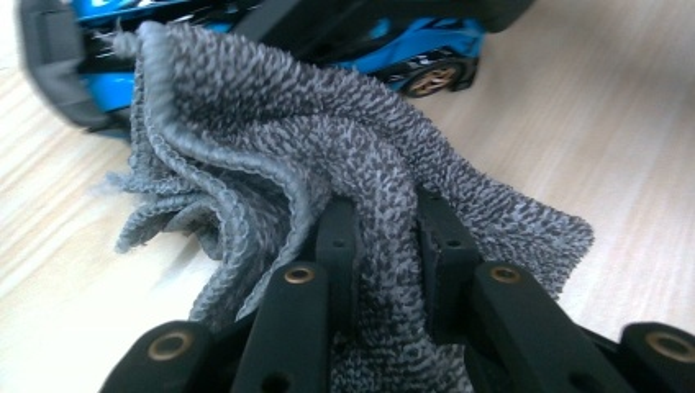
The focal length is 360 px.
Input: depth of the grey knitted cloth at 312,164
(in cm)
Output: 8.8 centimetres.
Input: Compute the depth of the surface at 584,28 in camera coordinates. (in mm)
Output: 162 millimetres.
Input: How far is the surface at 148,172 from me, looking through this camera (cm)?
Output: 8.9 centimetres.
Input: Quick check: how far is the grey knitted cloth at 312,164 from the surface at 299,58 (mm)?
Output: 25 millimetres.
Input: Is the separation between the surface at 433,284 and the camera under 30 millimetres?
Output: No.
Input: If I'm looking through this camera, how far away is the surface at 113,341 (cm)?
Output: 10.9 centimetres.
